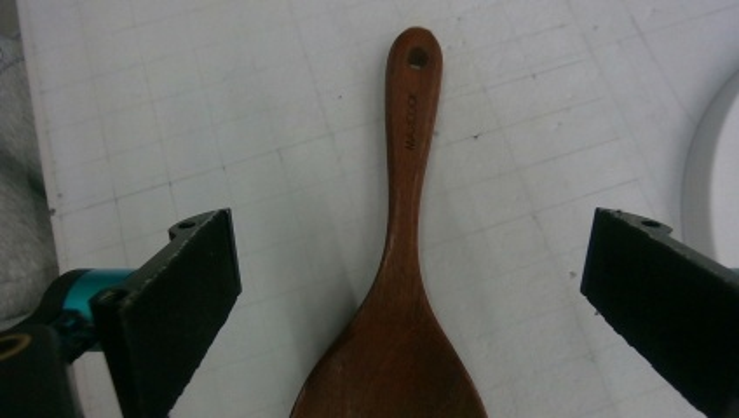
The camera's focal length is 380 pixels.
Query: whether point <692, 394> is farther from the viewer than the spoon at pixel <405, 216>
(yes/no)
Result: no
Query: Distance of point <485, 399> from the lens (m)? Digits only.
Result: 0.144
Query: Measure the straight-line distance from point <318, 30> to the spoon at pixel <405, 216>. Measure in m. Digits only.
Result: 0.095
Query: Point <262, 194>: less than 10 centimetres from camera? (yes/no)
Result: no
